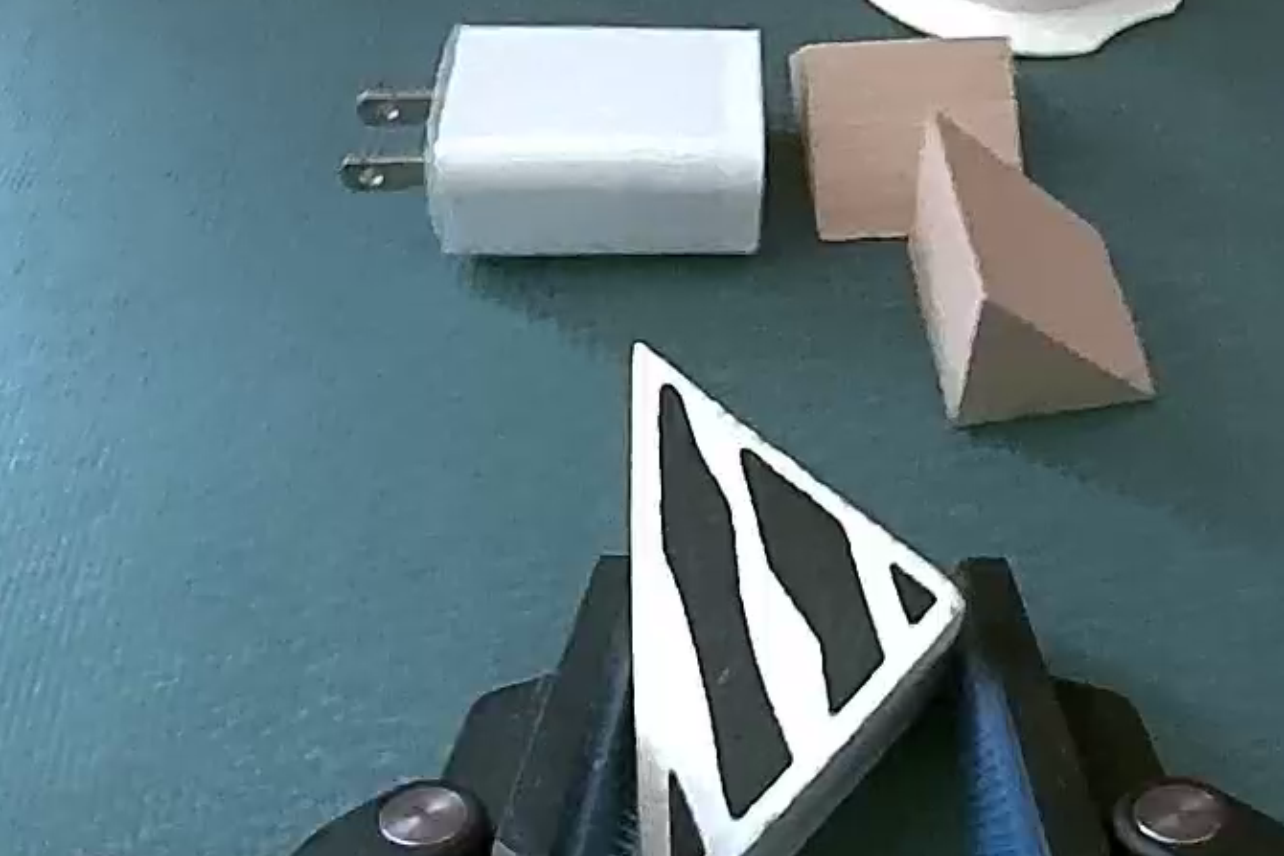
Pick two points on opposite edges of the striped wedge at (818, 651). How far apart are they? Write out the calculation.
Actual size ≈ 2.8 cm
Endpoints: (631, 651), (951, 651)
Apparent size = 951 − 631 = 320 px
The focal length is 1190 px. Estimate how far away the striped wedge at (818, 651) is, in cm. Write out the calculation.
Depth = focal length × actual size / apparent size = 1190 × 2.8 / 320 = 10.4 cm
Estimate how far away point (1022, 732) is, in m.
0.089
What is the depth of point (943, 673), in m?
0.111
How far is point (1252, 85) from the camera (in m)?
0.190
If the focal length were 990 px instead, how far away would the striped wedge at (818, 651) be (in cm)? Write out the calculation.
Depth = focal length × actual size / apparent size = 990 × 2.8 / 320 = 8.7 cm
